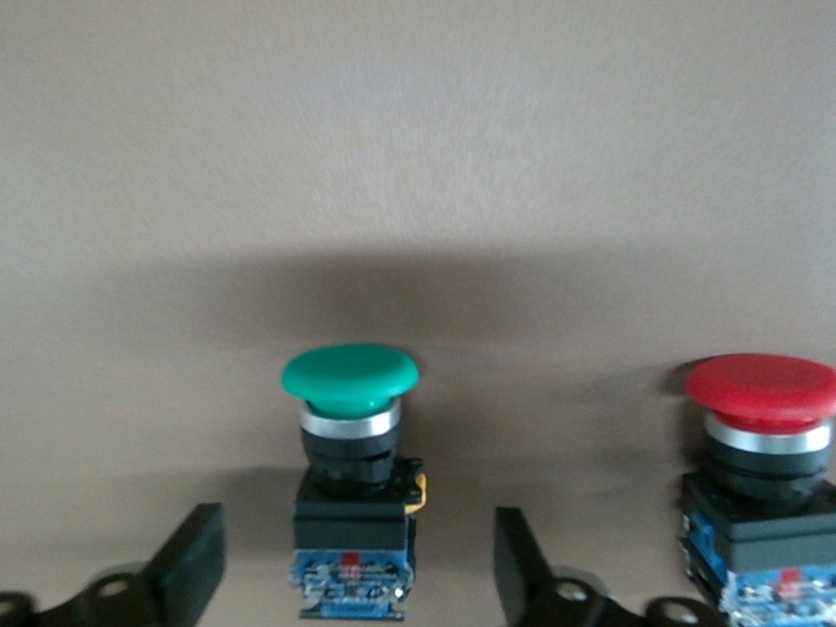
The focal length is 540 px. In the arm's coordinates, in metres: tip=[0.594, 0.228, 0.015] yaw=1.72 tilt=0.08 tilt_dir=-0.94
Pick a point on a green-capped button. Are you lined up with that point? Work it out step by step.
Green-capped button: pixel (351, 462)
Going straight down, the gripper lands at: (363, 526)
Error right in the picture ≈ -0.002 m
Error up in the picture ≈ 0.022 m
Picture right, in the arm's axes = (cos(yaw), sin(yaw)) = (cos(1.72), sin(1.72)) = (-0.149, 0.989)
Picture up, in the arm's axes = (-sin(yaw), cos(yaw)) = (-0.989, -0.149)
Move = error right · picture right + error up · picture up = -0.002 · (-0.149, 0.989) + 0.022 · (-0.989, -0.149) = (-0.021, -0.005) m
Target = tip + move = (0.594, 0.228) + (-0.021, -0.005) = (0.573, 0.223) m
Distance to move = √((-0.021)² + (-0.005)²) = 0.022 m
Lined up (within 0.02 m)? 0.022 ≥ 0.02, so no
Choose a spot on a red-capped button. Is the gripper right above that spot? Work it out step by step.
Red-capped button: pixel (760, 476)
Going straight down, the gripper lands at: (363, 526)
Error right in the picture ≈ 0.113 m
Error up in the picture ≈ 0.020 m
Picture right, in the arm's axes = (cos(yaw), sin(yaw)) = (cos(1.72), sin(1.72)) = (-0.149, 0.989)
Picture up, in the arm's axes = (-sin(yaw), cos(yaw)) = (-0.989, -0.149)
Move = error right · picture right + error up · picture up = 0.113 · (-0.149, 0.989) + 0.020 · (-0.989, -0.149) = (-0.037, 0.109) m
Target = tip + move = (0.594, 0.228) + (-0.037, 0.109) = (0.557, 0.337) m
Distance to move = √((-0.037)² + 0.109²) = 0.115 m
Lined up (within 0.02 m)? 0.115 ≥ 0.02, so no
